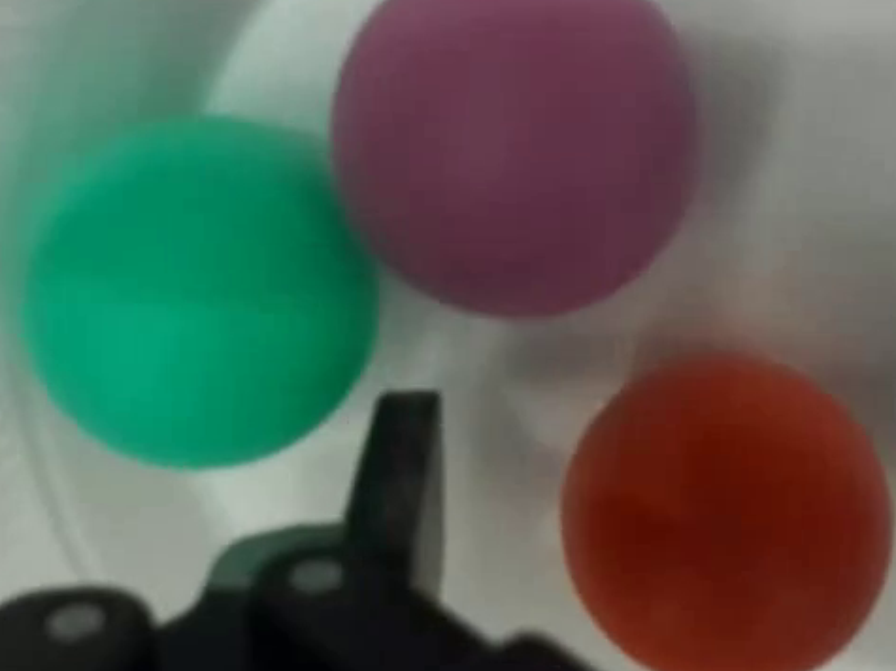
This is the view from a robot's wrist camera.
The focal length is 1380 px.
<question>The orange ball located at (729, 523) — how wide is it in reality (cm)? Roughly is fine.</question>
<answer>Around 4cm.</answer>
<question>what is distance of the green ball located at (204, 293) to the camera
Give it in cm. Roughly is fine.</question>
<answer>Around 15cm.</answer>
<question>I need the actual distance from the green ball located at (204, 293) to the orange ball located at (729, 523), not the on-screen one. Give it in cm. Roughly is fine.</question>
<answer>Around 7cm.</answer>
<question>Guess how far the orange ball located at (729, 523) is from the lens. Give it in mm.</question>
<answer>Around 167mm.</answer>
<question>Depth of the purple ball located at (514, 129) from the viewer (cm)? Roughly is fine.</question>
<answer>Around 14cm.</answer>
